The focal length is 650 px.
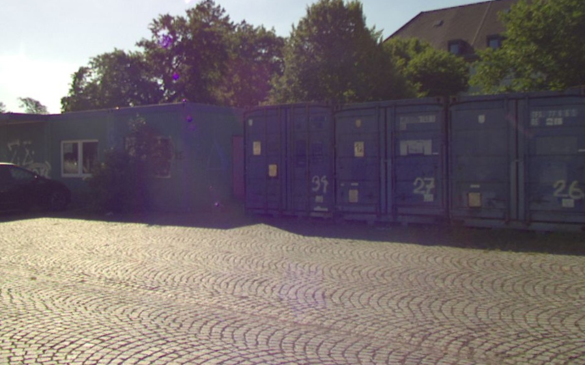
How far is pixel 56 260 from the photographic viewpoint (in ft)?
32.6

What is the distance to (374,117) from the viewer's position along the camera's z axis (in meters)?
14.2

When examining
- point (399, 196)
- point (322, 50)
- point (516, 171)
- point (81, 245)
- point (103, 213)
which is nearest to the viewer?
point (81, 245)

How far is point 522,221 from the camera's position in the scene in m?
12.7

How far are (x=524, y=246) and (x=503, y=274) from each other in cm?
280

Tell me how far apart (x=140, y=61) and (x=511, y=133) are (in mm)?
40552

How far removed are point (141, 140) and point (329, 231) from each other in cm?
685

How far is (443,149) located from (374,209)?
6.20ft

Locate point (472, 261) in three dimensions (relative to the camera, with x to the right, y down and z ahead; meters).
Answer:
(2.41, 1.04, 9.35)

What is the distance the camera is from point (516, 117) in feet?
41.6

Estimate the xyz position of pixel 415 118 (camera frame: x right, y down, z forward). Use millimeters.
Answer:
(2455, -1279, 13705)

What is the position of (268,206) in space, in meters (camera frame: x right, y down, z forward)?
(-0.63, 0.56, 15.72)

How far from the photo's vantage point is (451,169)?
44.0 feet

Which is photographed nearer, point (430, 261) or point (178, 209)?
point (430, 261)

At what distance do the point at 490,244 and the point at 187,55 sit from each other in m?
38.9

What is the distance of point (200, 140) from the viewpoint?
59.5 feet

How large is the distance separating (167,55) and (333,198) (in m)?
35.8

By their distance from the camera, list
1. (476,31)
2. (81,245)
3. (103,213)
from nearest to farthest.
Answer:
(81,245) → (103,213) → (476,31)

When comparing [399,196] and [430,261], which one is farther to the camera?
[399,196]

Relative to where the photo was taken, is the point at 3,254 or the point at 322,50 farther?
the point at 322,50

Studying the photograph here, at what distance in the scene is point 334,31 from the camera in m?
43.7

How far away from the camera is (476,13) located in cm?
7703

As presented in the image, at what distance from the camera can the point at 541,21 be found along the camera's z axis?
2895 centimetres
